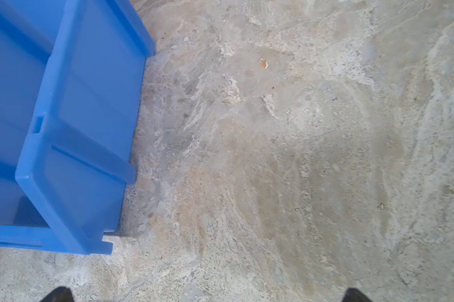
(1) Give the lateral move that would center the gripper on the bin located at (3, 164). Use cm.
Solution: 20.4 centimeters to the left
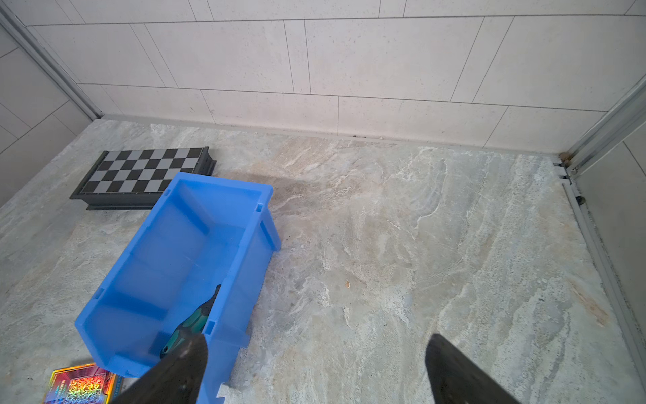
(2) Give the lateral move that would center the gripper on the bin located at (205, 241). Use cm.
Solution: 18.9 centimeters to the left
